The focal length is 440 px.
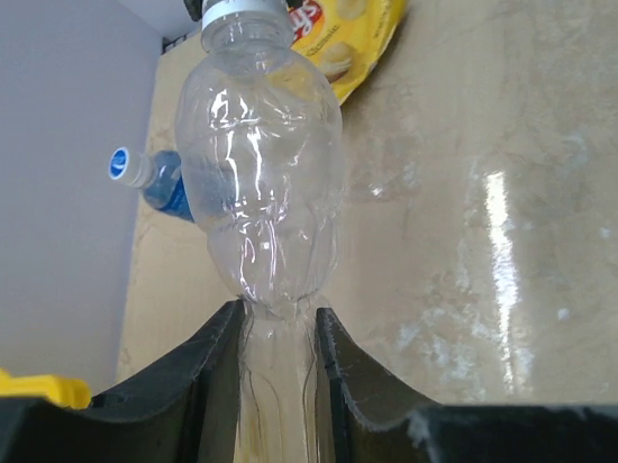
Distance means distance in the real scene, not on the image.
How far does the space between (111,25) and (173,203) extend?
530 mm

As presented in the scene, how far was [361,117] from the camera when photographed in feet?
1.667

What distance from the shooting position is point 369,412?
6.6 cm

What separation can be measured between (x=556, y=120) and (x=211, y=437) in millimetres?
404

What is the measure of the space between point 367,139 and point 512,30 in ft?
0.571

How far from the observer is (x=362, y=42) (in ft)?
1.697

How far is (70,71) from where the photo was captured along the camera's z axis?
680 millimetres

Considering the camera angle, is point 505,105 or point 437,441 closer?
point 437,441

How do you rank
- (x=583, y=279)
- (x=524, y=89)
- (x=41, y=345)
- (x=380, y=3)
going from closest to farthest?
1. (x=583, y=279)
2. (x=524, y=89)
3. (x=380, y=3)
4. (x=41, y=345)

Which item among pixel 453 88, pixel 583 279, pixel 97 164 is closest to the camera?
pixel 583 279

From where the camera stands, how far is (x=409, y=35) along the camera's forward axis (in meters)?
0.500

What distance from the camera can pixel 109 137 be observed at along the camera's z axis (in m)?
0.719

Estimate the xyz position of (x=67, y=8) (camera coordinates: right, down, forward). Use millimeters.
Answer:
(-384, -355, 695)

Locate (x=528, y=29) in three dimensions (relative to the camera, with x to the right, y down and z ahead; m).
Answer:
(0.209, -0.192, 0.421)

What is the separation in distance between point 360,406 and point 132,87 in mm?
823

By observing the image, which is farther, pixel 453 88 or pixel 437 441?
pixel 453 88

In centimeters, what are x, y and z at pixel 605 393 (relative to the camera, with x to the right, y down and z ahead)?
(21.4, 11.7, 31.2)

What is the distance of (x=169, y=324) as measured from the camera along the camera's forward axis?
1.981 ft

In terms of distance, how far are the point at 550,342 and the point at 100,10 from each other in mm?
821

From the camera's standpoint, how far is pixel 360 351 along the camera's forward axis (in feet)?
0.335

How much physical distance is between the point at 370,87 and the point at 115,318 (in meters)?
0.506

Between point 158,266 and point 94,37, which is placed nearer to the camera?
point 158,266

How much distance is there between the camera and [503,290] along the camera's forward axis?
0.370 meters
